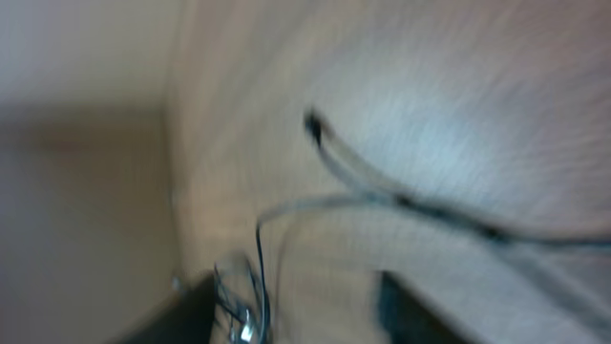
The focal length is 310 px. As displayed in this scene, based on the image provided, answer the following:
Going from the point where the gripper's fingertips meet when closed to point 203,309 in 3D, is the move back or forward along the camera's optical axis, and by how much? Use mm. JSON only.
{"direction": "back", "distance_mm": 23}

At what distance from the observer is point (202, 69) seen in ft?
1.50

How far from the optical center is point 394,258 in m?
0.16

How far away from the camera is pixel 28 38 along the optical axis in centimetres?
52.6

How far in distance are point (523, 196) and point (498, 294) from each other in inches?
1.57

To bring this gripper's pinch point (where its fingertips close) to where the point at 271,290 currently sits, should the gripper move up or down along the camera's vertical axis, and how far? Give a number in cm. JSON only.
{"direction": "down", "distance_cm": 8.3}

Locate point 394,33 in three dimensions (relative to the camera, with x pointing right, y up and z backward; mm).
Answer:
(45, 67, -149)

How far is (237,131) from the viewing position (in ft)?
1.15

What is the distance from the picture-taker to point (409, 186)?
15.0 centimetres

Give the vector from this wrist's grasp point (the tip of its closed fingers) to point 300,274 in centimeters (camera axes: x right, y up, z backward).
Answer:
(-0.2, -5.0, -15.8)

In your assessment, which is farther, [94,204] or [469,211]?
[94,204]

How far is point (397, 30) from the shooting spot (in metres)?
0.15

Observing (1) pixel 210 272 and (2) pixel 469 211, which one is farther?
(1) pixel 210 272

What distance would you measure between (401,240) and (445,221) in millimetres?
29

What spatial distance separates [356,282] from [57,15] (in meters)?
0.60

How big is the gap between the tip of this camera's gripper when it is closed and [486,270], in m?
0.08

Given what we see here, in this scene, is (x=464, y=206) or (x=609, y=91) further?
(x=464, y=206)

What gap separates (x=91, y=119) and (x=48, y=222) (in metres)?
0.28

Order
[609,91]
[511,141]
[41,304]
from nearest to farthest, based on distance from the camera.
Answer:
1. [609,91]
2. [511,141]
3. [41,304]

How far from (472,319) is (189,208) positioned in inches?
23.94

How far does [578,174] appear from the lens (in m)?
0.09

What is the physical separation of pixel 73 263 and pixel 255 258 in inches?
27.42

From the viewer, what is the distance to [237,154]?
0.36 m

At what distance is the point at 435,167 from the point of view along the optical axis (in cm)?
13.7

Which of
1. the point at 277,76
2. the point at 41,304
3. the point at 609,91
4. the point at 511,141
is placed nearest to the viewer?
the point at 609,91

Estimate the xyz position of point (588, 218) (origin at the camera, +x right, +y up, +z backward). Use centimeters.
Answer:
(8.6, -1.4, -9.3)

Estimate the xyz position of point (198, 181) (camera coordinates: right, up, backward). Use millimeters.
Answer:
(-187, -17, -553)
